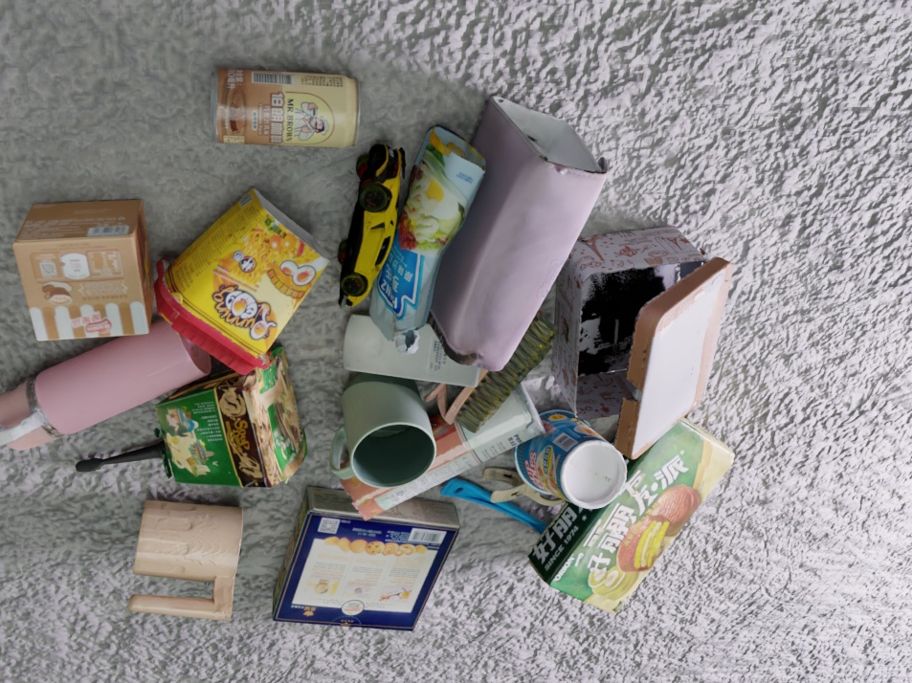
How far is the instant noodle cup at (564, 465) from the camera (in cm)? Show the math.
Edge pixels: (524, 441), (609, 503)
Actual size across the view ≈ 11.0 cm
Apparent size = √((609 - 524)² + (503 - 441)²) = 105 px
Focal length ≈ 880 px
Depth = focal length × actual size / apparent size = 880 × 11.0 / 105 = 92.2 cm
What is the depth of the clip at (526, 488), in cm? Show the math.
Edge pixels: (491, 495), (563, 501)
Actual size across the view ≈ 8.4 cm
Apparent size = √((563 - 491)² + (501 - 495)²) = 72 px
Depth = focal length × actual size / apparent size = 880 × 8.4 / 72 = 102.7 cm
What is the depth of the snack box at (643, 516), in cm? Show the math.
Edge pixels: (693, 423), (560, 592)
Actual size across the view ≈ 24.5 cm
Apparent size = √((693 - 560)² + (592 - 423)²) = 215 px
Depth = focal length × actual size / apparent size = 880 × 24.5 / 215 = 100.3 cm
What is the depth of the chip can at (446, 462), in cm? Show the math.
Edge pixels: (347, 495), (533, 402)
Actual size across the view ≈ 22.0 cm
Apparent size = √((533 - 347)² + (495 - 402)²) = 208 px
Depth = focal length × actual size / apparent size = 880 × 22.0 / 208 = 93.1 cm
